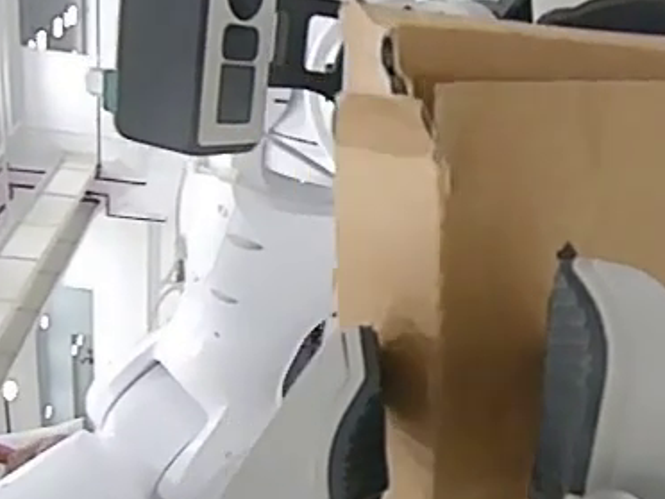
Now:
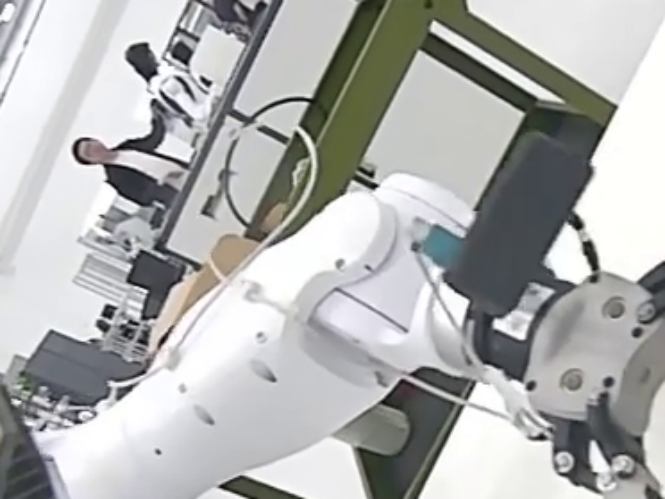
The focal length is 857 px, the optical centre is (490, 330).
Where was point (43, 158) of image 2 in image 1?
hidden
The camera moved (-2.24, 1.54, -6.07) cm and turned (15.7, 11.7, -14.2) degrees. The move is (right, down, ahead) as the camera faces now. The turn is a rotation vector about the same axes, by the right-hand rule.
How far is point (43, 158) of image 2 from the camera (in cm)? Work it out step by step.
Match in image 1: hidden, so can't triangulate
Depth by eye ~ 571.1 cm
